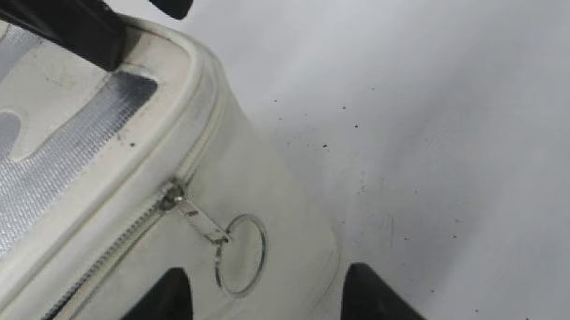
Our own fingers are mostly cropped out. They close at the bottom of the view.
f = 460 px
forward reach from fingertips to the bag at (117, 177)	22 mm
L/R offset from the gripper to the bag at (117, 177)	41 mm left
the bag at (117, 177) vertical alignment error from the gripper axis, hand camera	28 mm up
